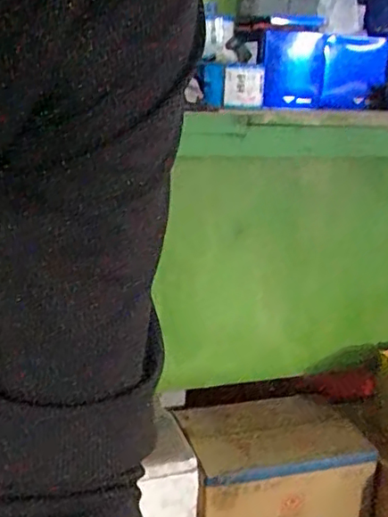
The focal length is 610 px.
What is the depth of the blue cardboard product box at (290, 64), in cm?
111.8
